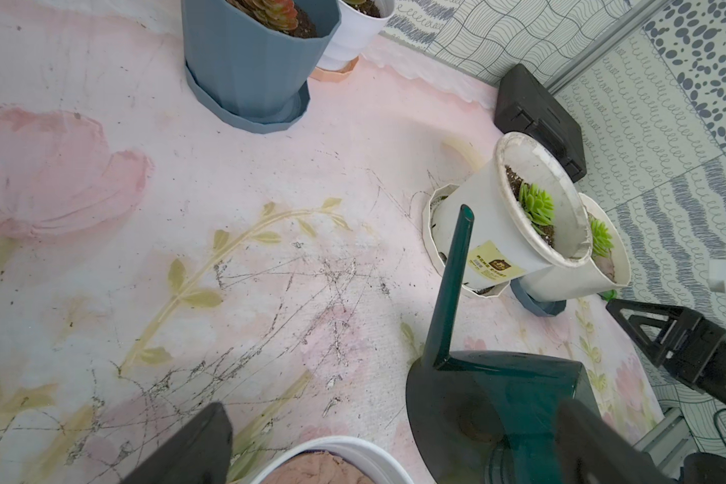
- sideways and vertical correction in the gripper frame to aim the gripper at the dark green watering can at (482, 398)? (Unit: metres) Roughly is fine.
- Right by 0.08 metres, then down by 0.18 metres.
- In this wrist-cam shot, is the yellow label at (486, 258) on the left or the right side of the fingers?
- Right.
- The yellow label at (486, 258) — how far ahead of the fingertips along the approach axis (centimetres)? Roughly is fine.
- Roughly 29 centimetres.
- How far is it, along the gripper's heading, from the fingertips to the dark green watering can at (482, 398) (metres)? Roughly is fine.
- Roughly 0.14 metres.
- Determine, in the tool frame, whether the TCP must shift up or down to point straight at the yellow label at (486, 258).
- Down.
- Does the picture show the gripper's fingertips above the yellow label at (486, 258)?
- No.
